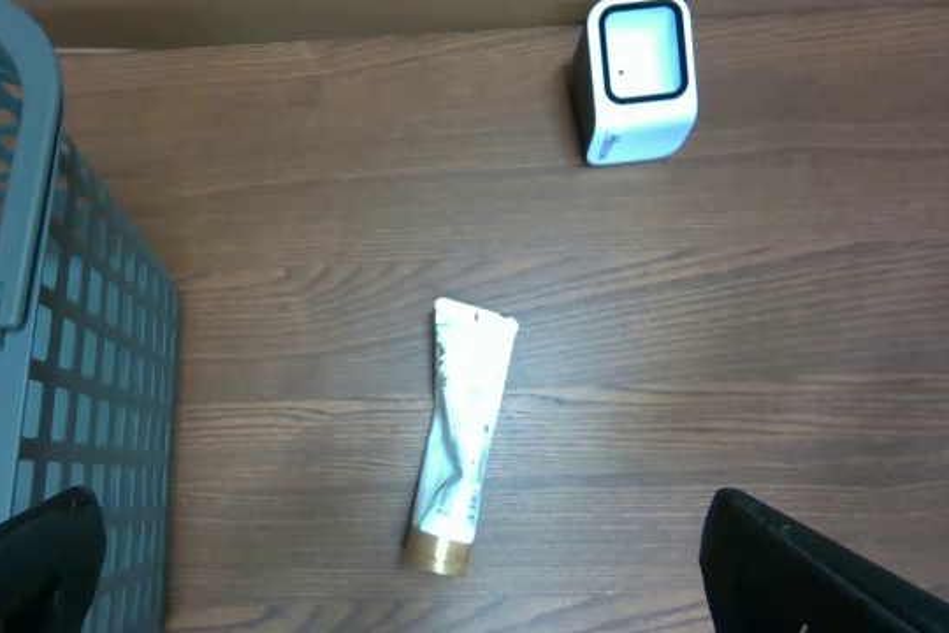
Identify the one nearer the gripper fingertips: the white tube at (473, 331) or the grey basket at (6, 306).
The grey basket.
